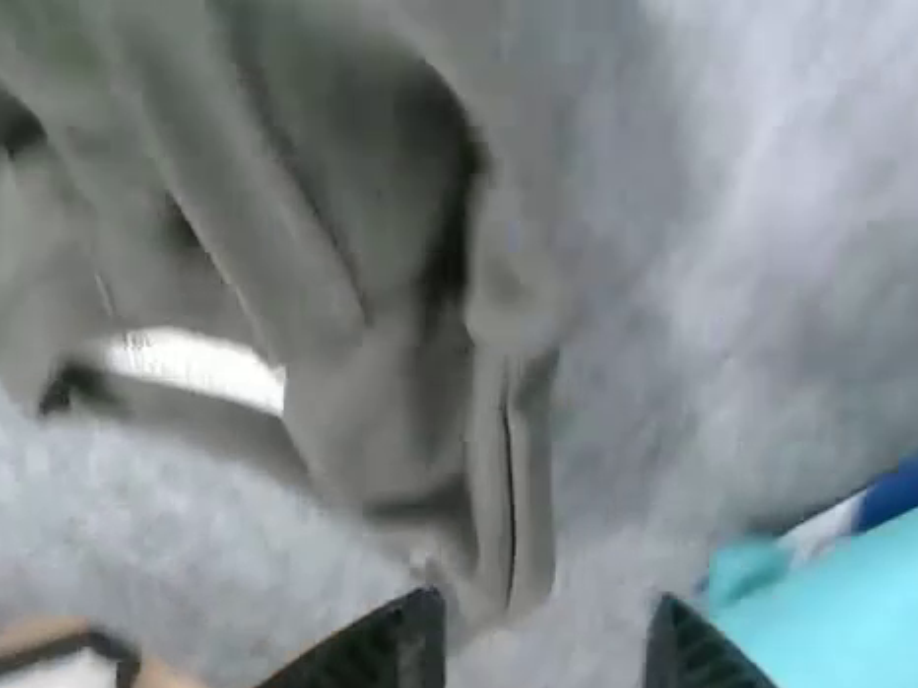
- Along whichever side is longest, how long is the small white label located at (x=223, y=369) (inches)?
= 1.5
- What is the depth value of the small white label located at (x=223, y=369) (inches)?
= 7.8
